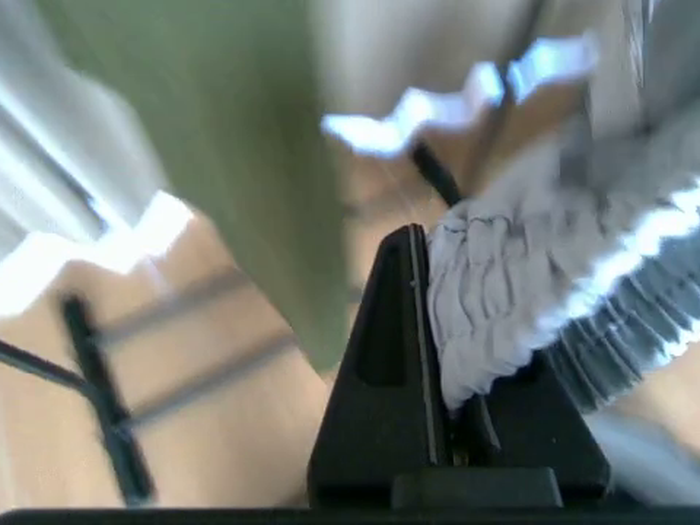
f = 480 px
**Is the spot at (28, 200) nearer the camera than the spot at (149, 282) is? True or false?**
true

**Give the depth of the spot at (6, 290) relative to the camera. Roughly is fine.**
93 centimetres

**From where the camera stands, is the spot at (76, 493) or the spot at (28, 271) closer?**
the spot at (76, 493)

